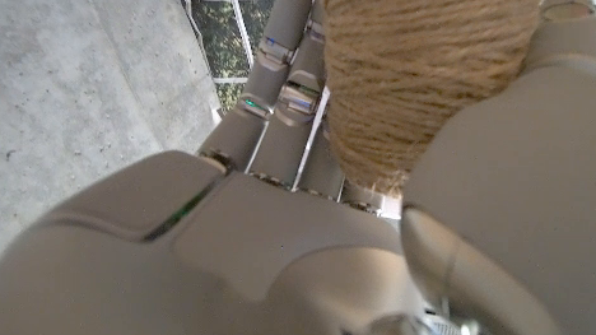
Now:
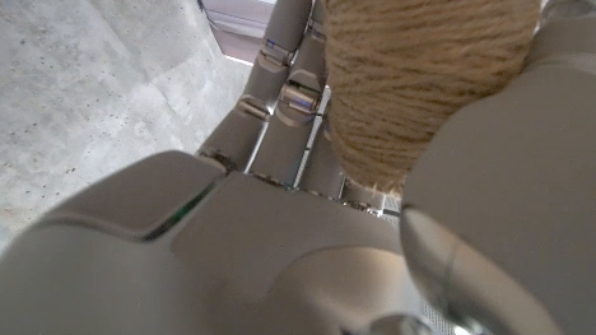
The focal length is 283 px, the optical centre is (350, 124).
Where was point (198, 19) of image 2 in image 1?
hidden
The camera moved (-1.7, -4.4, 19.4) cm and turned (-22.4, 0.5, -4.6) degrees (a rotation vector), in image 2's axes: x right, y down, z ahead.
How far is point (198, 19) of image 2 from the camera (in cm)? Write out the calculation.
In image 1: hidden, so can't triangulate
Depth ≈ 76.0 cm
